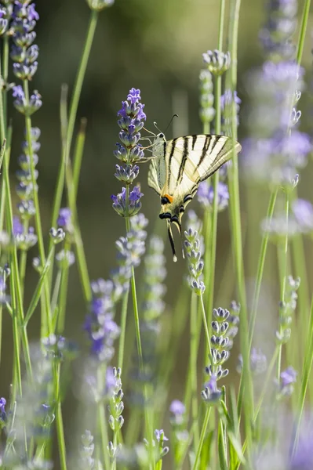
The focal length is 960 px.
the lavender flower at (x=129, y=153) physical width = 1.0 centimetres
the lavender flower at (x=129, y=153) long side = 4.5 centimetres
